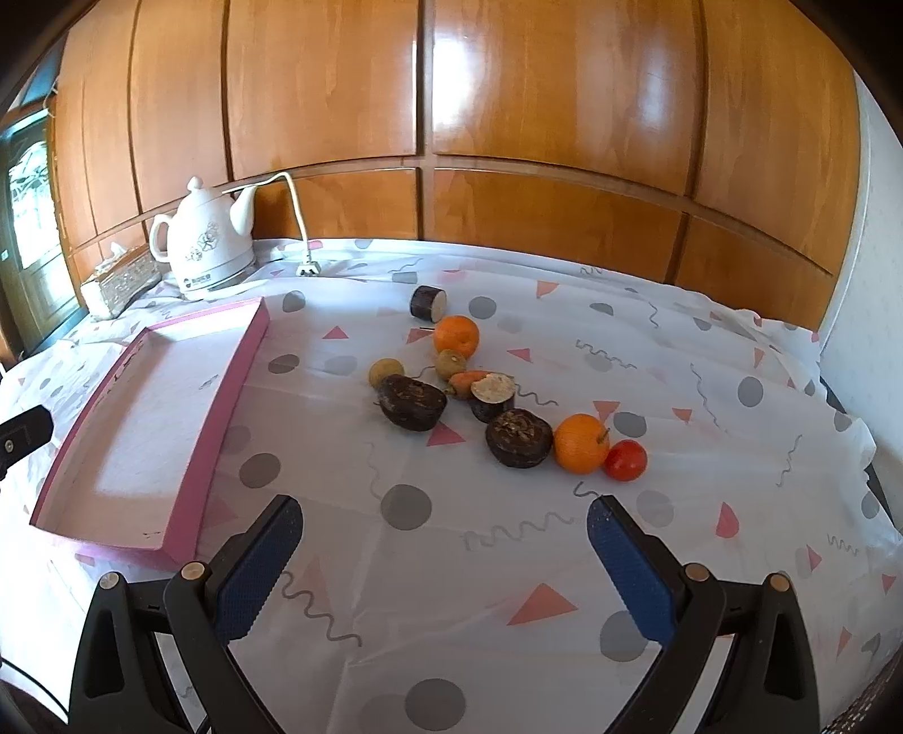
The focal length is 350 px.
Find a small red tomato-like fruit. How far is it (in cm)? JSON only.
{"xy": [625, 461], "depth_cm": 19.8}
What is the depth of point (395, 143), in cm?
39.2
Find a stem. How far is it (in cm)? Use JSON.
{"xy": [603, 436], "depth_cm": 19.9}
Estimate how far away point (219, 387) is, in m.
0.217
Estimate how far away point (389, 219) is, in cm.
47.1
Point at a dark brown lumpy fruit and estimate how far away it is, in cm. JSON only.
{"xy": [412, 402], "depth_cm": 22.5}
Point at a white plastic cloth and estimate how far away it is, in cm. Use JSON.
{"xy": [733, 407], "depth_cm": 25.0}
